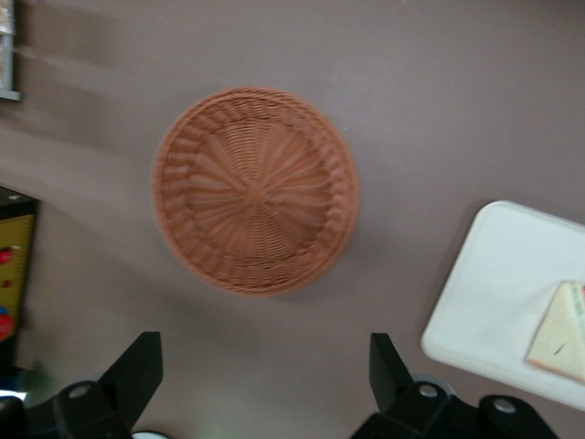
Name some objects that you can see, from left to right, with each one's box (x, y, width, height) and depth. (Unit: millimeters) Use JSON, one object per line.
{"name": "yellow and black box", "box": [0, 187, 38, 202], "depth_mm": 549}
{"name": "brown wicker basket", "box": [154, 87, 204, 209], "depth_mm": 537}
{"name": "white cutting board", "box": [421, 201, 164, 209], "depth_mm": 525}
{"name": "cheese wedge", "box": [526, 281, 59, 102], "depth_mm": 542}

